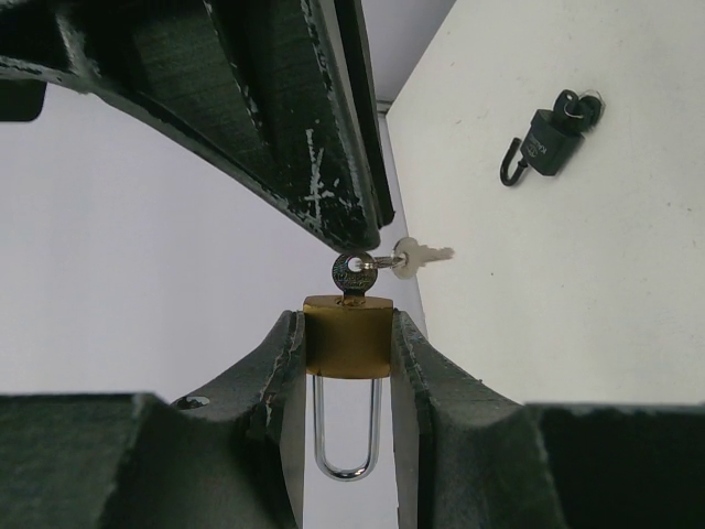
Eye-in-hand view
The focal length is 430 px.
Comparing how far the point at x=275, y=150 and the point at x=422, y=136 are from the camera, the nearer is the point at x=275, y=150.
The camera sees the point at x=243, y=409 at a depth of 2.6 inches.
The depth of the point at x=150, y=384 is 23.7 inches.
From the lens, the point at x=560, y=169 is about 17.9 inches away.
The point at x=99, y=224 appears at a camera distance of 25.6 inches.
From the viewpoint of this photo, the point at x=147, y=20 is 4.1 inches away.
